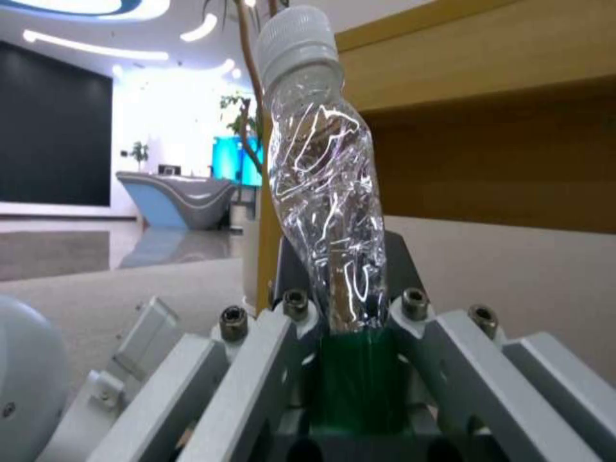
### How much distance separates the camera from pixel (505, 33)?
[a] 6.2cm [b] 19.4cm [c] 34.5cm [d] 10.9cm
c

### Which sits further from the lens, pixel (472, 256) or pixel (568, 217)?
[a] pixel (568, 217) [b] pixel (472, 256)
b

### Range to pixel (529, 198)?
[a] 212.9cm [b] 112.3cm [c] 31.2cm [d] 59.2cm
d

